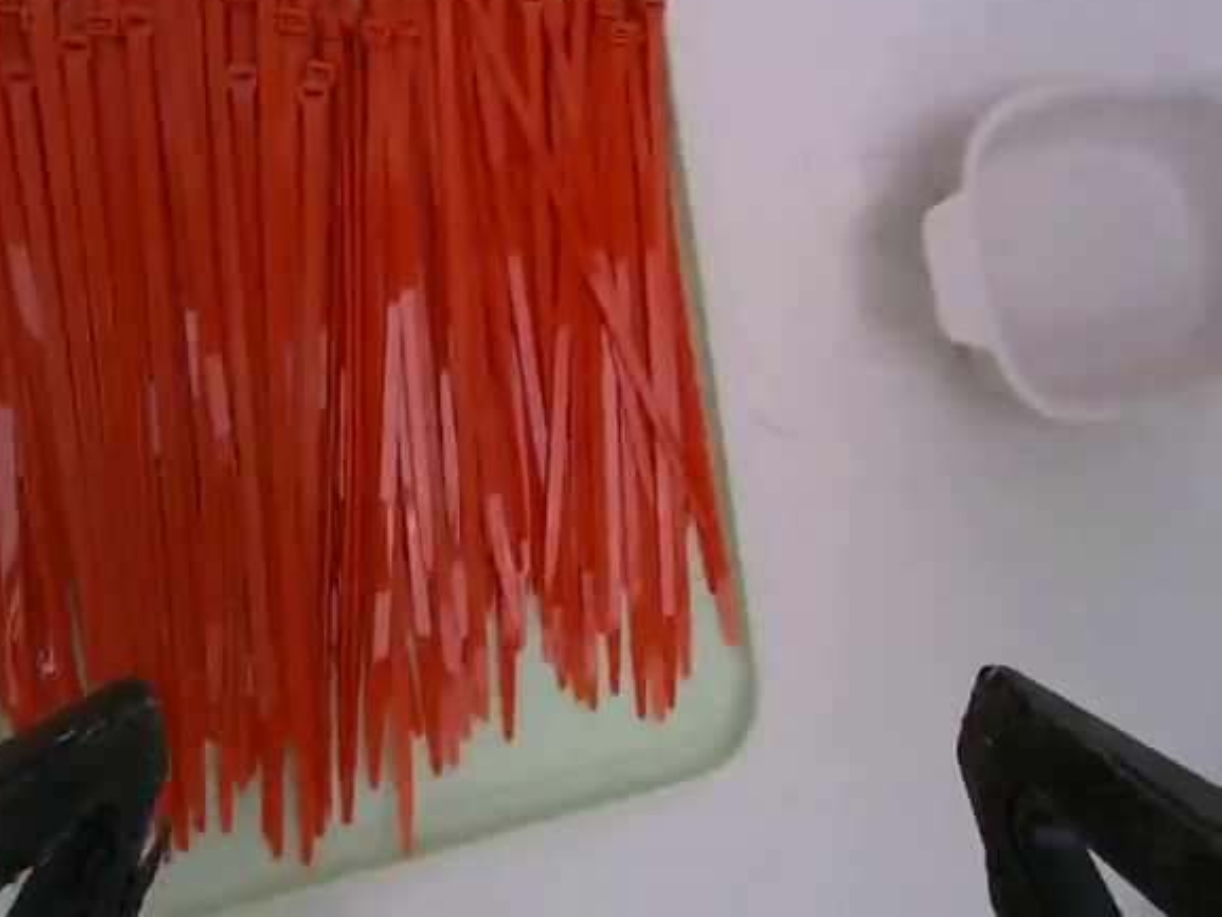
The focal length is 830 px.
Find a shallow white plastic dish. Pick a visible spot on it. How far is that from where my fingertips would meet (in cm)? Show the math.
Where the fingertips would meet: at (566, 716), depth: about 9.5 cm
Shallow white plastic dish: at (1074, 250), depth: about 39.8 cm
Ahead = object depth - fingertip depth = 39.8 - 9.5 = 30.3 cm
Right of the fingertips: about 24.8 cm
Down from the fingertips: about -11.5 cm
Total distance = sqrt(ahead^2 + right^2 + down^2) = sqrt(30.3^2 + 24.8^2 + (-11.5)^2) = 40.8 cm
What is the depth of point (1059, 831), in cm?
8.0
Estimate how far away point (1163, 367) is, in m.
0.40
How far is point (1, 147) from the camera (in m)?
0.26
